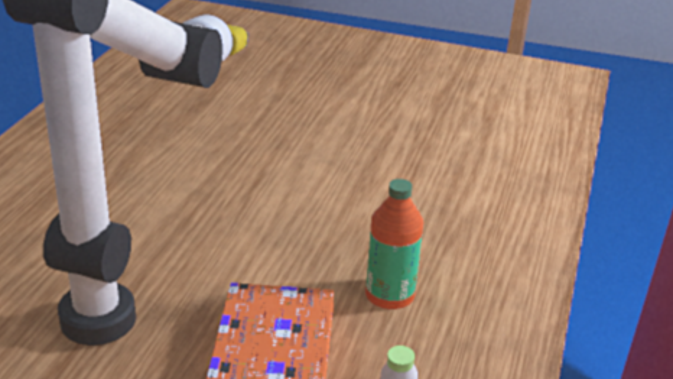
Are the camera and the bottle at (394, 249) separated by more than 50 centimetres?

Yes.

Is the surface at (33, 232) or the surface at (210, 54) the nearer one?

surface at (210, 54)

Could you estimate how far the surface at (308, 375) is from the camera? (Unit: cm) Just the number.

107.1

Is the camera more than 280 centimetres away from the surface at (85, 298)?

No.

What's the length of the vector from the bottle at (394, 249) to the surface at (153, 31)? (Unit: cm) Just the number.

40.2

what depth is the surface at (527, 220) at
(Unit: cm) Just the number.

143.4

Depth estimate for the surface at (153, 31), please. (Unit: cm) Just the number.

105.8

